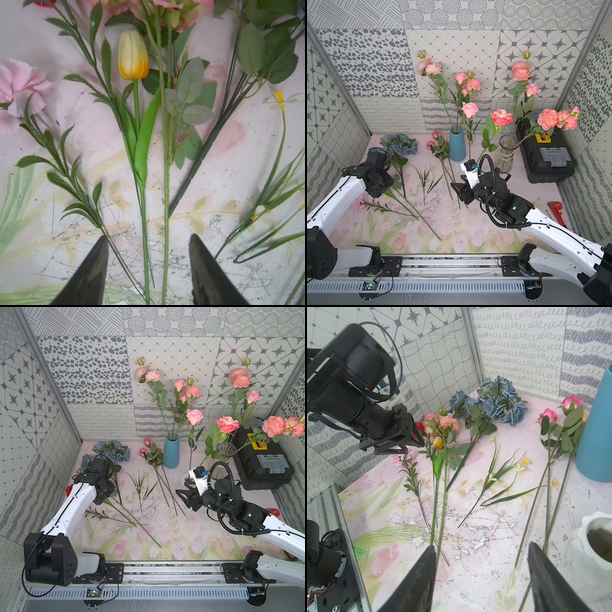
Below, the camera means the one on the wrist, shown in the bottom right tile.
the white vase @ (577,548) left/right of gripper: right
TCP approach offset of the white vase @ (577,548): 0.054 metres
